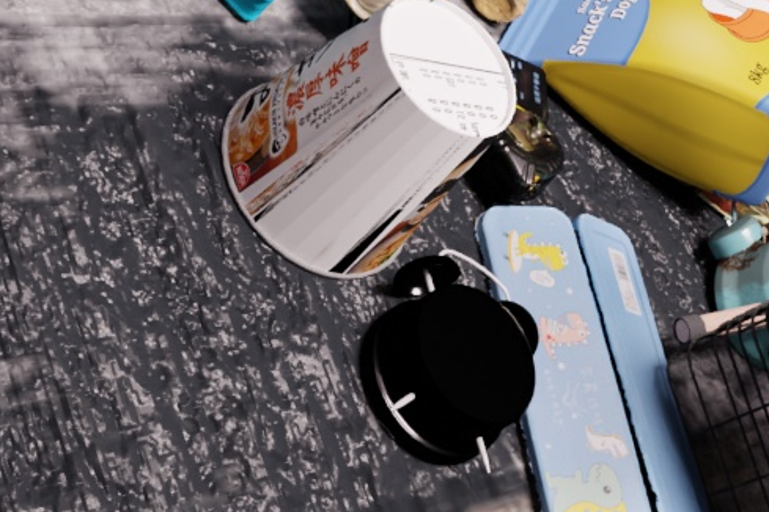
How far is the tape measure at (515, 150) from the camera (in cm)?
88.6
